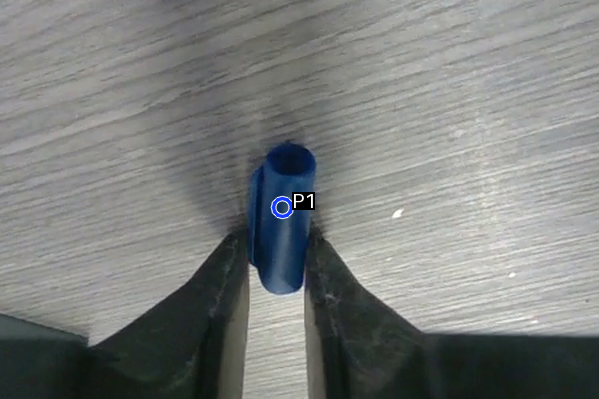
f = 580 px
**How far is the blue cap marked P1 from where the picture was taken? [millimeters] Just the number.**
126

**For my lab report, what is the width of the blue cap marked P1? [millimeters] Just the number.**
15

